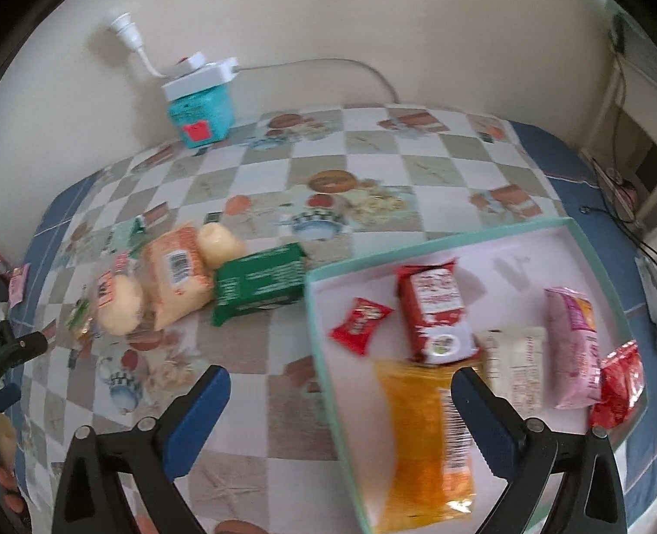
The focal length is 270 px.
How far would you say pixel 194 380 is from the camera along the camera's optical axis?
0.177 meters

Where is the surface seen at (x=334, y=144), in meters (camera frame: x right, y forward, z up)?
(0.007, 0.317, 0.158)

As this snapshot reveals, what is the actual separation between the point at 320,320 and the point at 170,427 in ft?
0.460

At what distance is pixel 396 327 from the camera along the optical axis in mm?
185

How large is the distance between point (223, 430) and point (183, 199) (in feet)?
0.864

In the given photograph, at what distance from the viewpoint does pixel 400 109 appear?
0.353m

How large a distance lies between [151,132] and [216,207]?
310mm

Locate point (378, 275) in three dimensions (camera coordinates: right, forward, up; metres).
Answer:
(0.039, 0.204, -0.007)

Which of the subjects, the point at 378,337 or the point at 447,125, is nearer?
the point at 378,337

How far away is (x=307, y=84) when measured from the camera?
0.352 meters

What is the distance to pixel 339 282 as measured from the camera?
0.653 ft

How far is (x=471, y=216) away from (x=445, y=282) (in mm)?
109

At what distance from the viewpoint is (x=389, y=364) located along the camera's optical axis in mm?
152

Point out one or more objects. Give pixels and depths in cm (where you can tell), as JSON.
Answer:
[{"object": "teal-rimmed tray", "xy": [317, 331]}, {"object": "orange packet", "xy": [178, 270], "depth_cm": 19.7}, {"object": "wrapper", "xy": [117, 303], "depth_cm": 17.6}, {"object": "pale bun", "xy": [219, 244], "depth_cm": 21.0}, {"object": "green box", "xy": [258, 283], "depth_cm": 18.9}]

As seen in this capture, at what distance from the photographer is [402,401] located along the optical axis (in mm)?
132

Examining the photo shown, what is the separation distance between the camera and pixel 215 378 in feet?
0.292

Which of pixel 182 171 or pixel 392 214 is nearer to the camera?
pixel 392 214

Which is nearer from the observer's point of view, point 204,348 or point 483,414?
point 483,414
